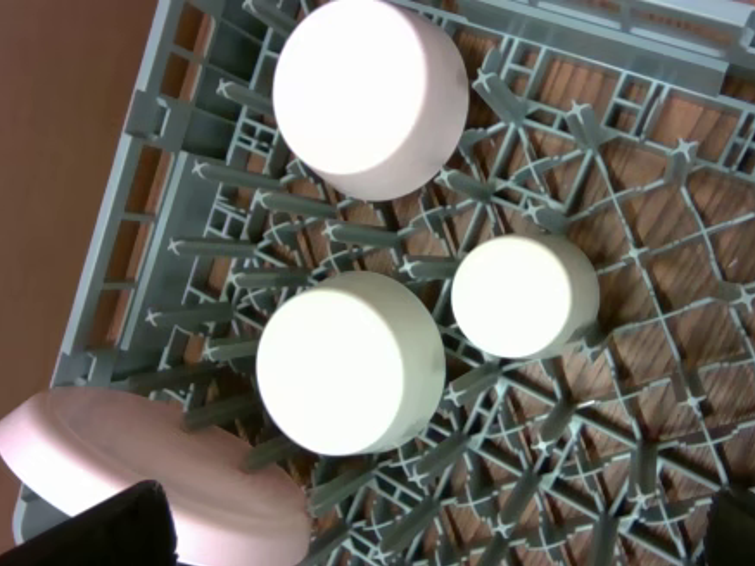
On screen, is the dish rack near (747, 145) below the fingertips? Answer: no
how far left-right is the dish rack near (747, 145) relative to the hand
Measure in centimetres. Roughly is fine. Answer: 17 cm right
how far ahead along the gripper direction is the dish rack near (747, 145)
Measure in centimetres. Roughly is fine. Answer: 26 cm
